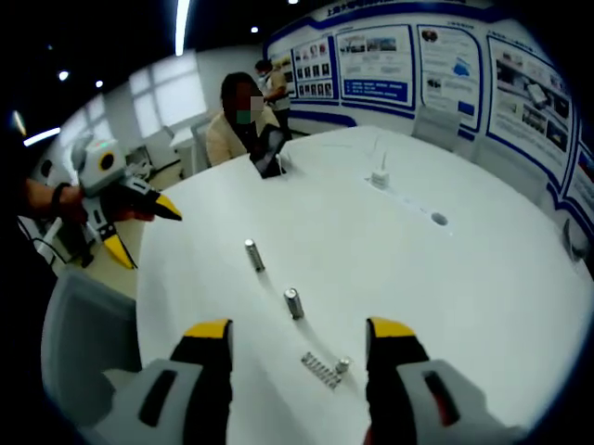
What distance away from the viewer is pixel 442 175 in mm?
470

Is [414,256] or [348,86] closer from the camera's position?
[414,256]

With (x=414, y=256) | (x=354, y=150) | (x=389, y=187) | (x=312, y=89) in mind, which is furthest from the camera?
(x=312, y=89)

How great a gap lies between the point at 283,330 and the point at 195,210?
0.379 metres

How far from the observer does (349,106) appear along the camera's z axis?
2248mm

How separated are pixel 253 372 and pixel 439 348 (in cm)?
22.4

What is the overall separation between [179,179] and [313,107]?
100.77 inches

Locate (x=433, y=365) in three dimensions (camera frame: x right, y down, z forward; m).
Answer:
(0.050, 0.051, 0.046)

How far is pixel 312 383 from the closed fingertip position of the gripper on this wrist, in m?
0.109

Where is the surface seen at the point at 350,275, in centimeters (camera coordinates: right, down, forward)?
(7.1, 6.5, 26.4)

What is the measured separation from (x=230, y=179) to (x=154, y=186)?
329.1cm

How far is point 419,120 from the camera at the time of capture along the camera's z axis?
4.423 ft

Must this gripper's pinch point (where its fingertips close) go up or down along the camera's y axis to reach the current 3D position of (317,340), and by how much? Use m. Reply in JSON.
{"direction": "down", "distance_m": 0.067}

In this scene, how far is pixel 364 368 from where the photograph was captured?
16.6 centimetres

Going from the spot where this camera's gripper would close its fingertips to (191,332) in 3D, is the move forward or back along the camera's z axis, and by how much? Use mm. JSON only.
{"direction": "back", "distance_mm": 48}

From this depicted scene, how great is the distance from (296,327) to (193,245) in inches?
10.32

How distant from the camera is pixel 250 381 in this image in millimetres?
165

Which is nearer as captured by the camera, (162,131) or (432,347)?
(432,347)

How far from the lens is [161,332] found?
207mm

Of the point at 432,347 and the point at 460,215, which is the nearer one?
the point at 432,347

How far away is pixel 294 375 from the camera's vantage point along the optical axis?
16.9cm

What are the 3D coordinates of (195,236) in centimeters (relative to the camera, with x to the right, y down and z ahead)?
(-21.8, 1.5, 36.7)

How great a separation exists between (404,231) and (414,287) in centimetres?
11.8

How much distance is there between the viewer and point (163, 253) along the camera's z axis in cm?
33.6

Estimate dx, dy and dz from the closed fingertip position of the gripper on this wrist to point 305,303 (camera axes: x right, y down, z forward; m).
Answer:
(0.004, 0.034, 0.115)

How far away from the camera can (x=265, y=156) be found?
0.542 m

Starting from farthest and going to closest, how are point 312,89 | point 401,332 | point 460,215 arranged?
point 312,89 → point 460,215 → point 401,332
